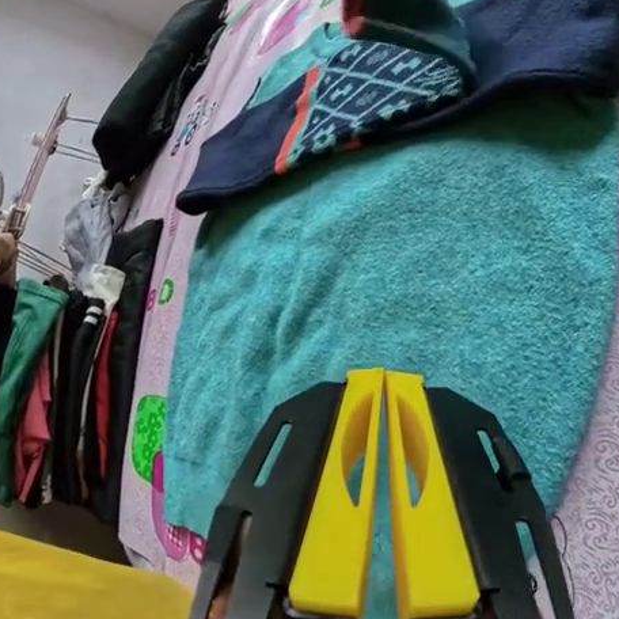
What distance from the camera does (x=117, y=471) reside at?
48.1cm

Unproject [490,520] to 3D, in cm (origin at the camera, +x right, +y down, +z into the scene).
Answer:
(3.5, 4.1, 6.0)

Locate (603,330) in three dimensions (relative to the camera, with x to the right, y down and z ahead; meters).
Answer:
(0.124, 0.005, 0.129)

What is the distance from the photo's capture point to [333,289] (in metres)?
0.250

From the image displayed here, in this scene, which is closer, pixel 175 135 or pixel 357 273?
pixel 357 273

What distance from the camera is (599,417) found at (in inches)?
4.80

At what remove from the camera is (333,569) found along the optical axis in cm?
5.7

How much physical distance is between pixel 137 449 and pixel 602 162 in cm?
53.6

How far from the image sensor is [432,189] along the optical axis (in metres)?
0.215

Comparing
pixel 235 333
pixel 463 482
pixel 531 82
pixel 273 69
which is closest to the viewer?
pixel 463 482

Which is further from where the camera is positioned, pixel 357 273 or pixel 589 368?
pixel 357 273

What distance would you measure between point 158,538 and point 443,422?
16.02 inches

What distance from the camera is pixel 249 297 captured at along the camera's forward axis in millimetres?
329

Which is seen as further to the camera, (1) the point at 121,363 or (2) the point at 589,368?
(1) the point at 121,363

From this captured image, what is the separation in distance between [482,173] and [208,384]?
0.282 meters

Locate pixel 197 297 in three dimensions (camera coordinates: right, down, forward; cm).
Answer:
(-12.3, -1.4, 41.1)

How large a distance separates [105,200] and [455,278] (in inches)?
42.50

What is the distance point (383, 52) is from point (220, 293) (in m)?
0.263

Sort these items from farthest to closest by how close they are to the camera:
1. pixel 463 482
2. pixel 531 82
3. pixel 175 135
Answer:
pixel 175 135
pixel 531 82
pixel 463 482

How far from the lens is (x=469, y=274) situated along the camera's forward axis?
0.183 m

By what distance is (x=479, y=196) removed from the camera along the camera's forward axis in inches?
7.54

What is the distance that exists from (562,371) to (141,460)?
463 millimetres

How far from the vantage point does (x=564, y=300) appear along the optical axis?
0.144 metres
